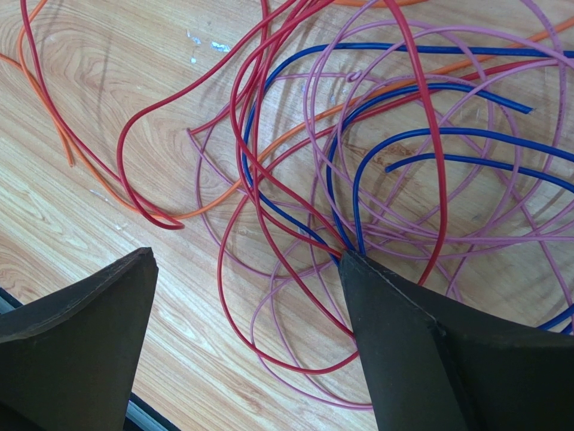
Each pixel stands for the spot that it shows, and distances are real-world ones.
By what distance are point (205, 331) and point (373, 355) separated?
0.105 m

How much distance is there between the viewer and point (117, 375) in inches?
4.13

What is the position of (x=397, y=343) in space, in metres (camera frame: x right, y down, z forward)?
(0.028, 0.033, 0.101)

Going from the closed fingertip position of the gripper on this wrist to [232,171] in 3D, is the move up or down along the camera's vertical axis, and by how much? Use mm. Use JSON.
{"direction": "up", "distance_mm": 35}

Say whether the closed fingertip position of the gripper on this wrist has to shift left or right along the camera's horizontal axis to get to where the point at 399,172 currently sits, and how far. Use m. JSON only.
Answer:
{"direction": "right", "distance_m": 0.053}

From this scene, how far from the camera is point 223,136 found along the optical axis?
15.9 cm

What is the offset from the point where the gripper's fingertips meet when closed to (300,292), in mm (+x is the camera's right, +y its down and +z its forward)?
(19, 17, 21)

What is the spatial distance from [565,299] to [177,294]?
0.162 m

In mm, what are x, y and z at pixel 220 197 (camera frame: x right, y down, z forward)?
(-30, -8, 169)

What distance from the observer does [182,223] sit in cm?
18.1

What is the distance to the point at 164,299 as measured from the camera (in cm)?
20.1

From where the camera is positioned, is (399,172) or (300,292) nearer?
(399,172)

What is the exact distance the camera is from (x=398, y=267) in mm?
151

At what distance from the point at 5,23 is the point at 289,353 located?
0.712 ft

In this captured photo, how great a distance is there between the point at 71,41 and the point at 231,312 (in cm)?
15.0

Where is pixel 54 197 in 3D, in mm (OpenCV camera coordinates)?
(-133, -10, 208)

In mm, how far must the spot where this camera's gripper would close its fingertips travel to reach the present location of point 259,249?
22

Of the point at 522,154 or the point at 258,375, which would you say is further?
the point at 258,375

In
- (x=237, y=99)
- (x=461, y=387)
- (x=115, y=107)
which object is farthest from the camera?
(x=115, y=107)

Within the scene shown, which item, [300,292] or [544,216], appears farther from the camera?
[300,292]

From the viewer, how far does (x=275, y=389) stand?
0.193 metres

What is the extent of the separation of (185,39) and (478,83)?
0.108 m

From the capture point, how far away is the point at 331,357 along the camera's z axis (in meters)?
0.174

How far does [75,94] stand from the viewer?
180mm

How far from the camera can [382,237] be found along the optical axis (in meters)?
0.149

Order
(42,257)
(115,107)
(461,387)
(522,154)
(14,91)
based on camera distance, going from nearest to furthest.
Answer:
(461,387)
(522,154)
(115,107)
(14,91)
(42,257)

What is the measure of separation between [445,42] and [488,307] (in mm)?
92
